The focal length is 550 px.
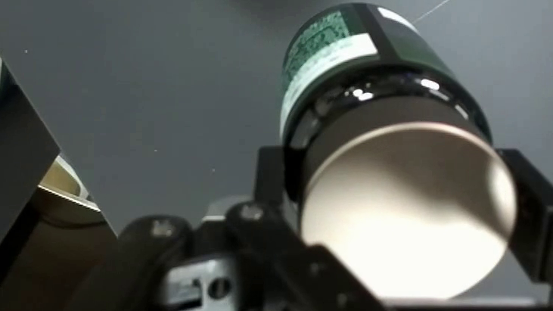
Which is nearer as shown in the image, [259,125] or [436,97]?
[436,97]

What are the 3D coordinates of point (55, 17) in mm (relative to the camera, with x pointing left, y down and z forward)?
(132, -83, 331)

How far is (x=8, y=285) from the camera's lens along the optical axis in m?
1.231

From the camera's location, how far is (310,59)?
18.3 cm

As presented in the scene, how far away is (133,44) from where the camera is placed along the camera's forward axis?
33.8 centimetres

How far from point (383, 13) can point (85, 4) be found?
0.197 metres

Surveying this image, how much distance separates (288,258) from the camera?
100 mm

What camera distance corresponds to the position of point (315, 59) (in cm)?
18.1

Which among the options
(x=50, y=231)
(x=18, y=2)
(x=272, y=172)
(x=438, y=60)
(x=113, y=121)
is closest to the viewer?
(x=272, y=172)

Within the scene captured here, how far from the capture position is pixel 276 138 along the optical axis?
14.54 inches

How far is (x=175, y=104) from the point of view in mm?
359

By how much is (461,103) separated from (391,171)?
34 mm

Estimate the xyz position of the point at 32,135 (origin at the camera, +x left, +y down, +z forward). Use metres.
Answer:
(0.433, -0.036, 1.000)

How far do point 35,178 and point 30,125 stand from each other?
6.67 inches

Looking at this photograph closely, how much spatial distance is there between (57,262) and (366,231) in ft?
4.326

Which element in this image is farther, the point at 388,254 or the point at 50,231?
the point at 50,231

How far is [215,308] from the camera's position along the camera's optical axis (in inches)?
4.72

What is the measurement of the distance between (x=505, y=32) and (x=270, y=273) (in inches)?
11.13

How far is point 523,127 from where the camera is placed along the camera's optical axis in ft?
1.179

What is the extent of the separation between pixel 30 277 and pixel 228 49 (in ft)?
3.685

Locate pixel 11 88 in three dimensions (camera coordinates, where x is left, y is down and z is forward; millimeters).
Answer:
(536, -136, 1133)

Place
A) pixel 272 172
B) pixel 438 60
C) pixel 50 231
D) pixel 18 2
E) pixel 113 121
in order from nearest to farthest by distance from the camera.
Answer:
pixel 272 172
pixel 438 60
pixel 18 2
pixel 113 121
pixel 50 231

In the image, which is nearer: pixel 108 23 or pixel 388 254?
pixel 388 254
